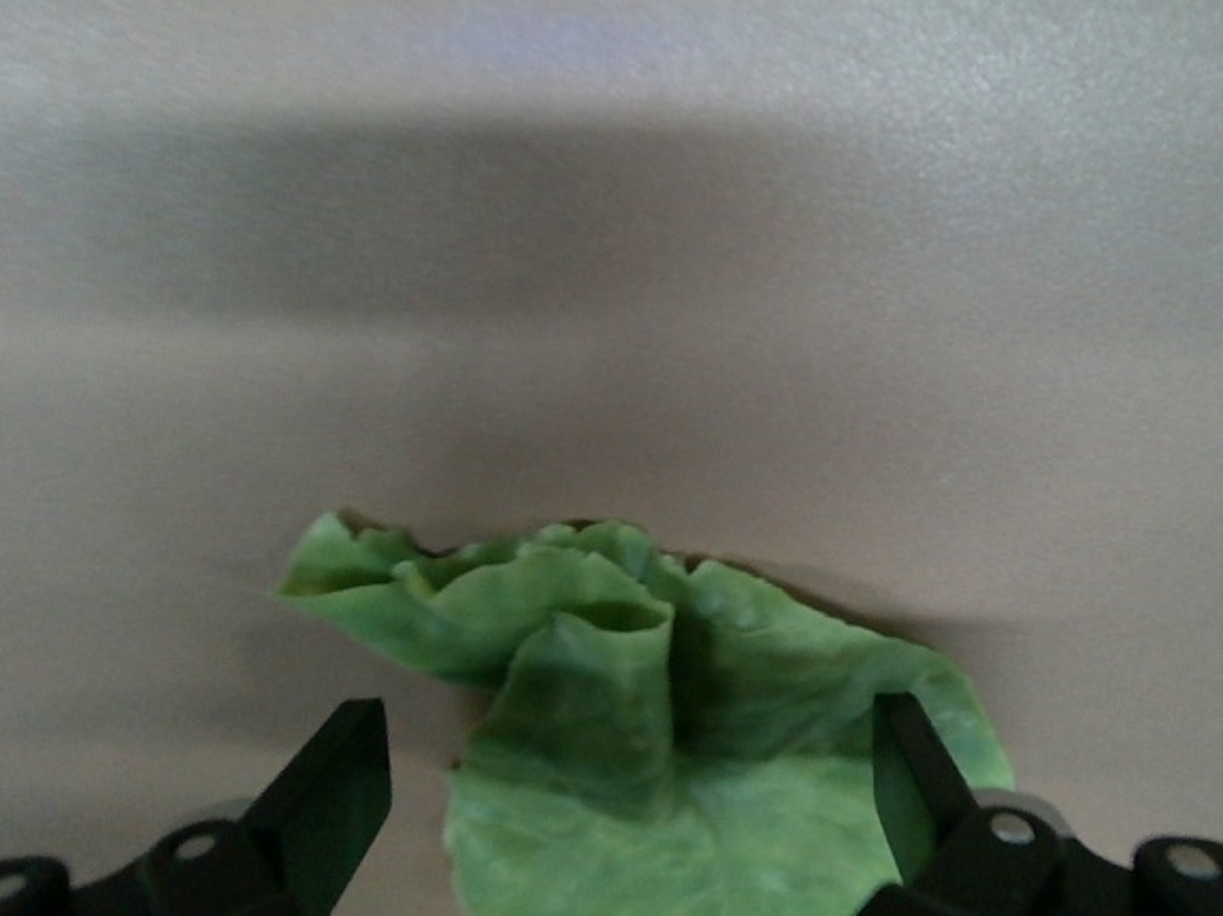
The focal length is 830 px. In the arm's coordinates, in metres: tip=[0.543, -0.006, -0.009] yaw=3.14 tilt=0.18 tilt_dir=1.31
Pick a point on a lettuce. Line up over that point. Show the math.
Lettuce: at (661, 748)
Where the gripper would land: (632, 708)
Gap right in the image ≈ 0.007 m
Gap up in the image ≈ 0.003 m
Image right, in the arm's axes = (cos(yaw), sin(yaw)) = (cos(3.14), sin(3.14)) = (-1.000, 0.002)
Image up, in the arm's axes = (-sin(yaw), cos(yaw)) = (-0.002, -1.000)
Move = gap right × image right + gap up × image up = 0.007 × (-1.000, 0.002) + 0.003 × (-0.002, -1.000) = (-0.007, -0.003) m
Target = tip + move = (0.543, -0.006) + (-0.007, -0.003) = (0.536, -0.009) m
Distance to move = √((-0.007)² + (-0.003)²) = 0.008 m
Lined up to begin with (within 0.02 m)? 0.008 < 0.02, so yes
